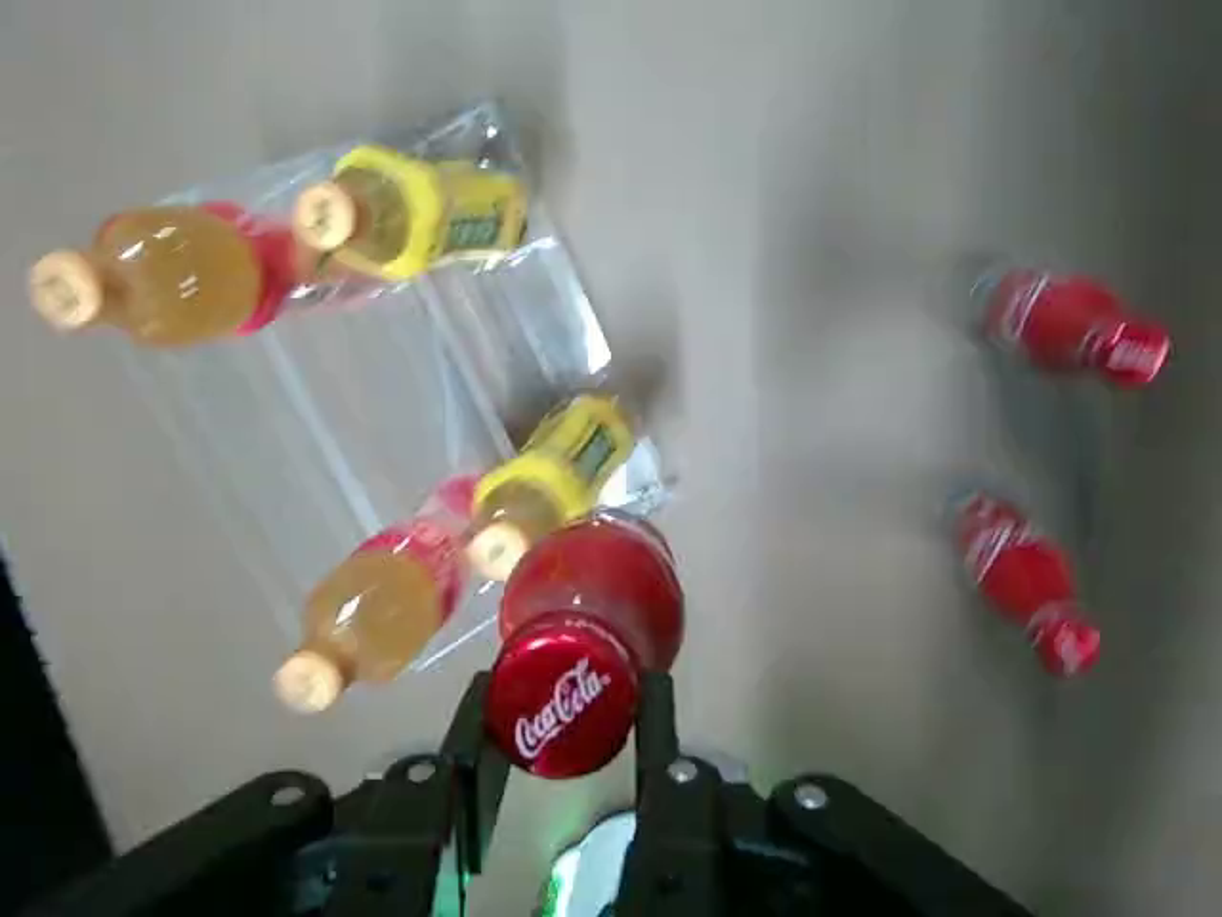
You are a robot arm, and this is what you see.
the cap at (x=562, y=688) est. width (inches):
1.1
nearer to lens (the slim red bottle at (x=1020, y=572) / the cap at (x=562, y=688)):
cap
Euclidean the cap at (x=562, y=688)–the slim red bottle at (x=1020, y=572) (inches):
15.1
